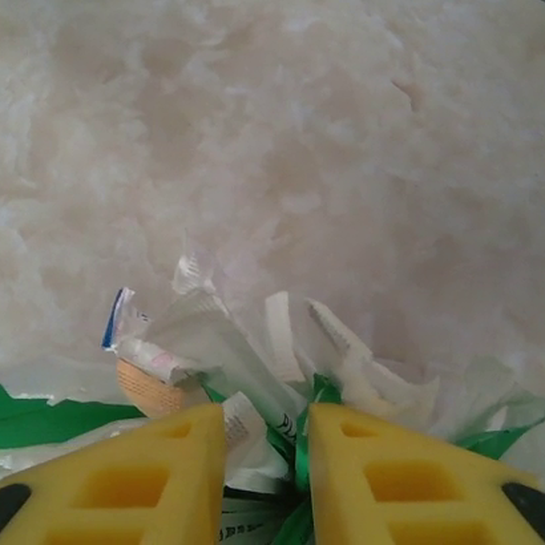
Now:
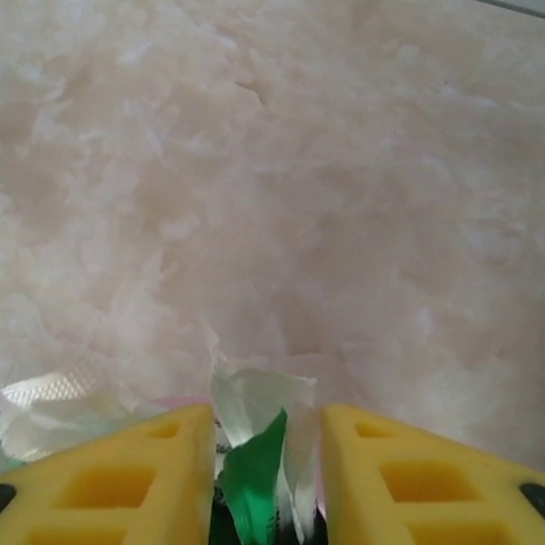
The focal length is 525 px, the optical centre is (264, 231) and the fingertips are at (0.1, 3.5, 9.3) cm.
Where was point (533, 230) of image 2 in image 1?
out of view
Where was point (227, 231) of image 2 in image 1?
[346, 221]
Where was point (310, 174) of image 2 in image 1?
[441, 191]
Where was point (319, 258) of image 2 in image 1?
[428, 274]
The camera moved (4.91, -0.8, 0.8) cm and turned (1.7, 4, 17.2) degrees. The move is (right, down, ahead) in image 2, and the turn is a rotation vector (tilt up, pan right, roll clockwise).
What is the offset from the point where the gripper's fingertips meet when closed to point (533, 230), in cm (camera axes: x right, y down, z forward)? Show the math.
Match in image 1: out of view, so can't triangulate
Estimated depth ≈ 30.2 cm
Right of the camera = (x - centre x) × depth / focal length = (533 - 264) × 30.2 / 525 = 15.5 cm
Down from the camera = (y - centre y) × depth / focal length = (230 - 231) × 30.2 / 525 = -0.1 cm
From the fingertips = (right, down, depth) - fingertips = (15.5, -0.1, 30.2) - (0.1, 3.5, 9.3) = (15.4, -3.6, 20.9) cm
Between the fingers? no
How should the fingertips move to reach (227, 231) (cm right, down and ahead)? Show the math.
Match in image 1: (346, 221)
Lens distortion: small
Corrected for the turn = (346, 221) rotated by (-1.7, -4, -17.2) degrees = (305, 218)
Shift in x = 305 - 227 = 78 px
Pixels from centre = 305 - 264 = 41 px
Depth = (focal length × move right - pixels from centre × move ahead) / shift = (525 × 4.91 - 41 × 0.8) / 78 = (2577.75 - 32.8) / 78 = 2544.95 / 78 = 32.6 cm
Right of the camera = (x - centre x) × depth / focal length = (227 - 264) × 32.6 / 525 = -2.3 cm
Down from the camera = (y - centre y) × depth / focal length = (231 - 231) × 32.6 / 525 = 0.0 cm
From the fingertips = (right, down, depth) - fingertips = (-2.3, 0.0, 32.6) - (0.1, 3.5, 9.3) = (-2.4, -3.5, 23.3) cm
Between the fingers? no
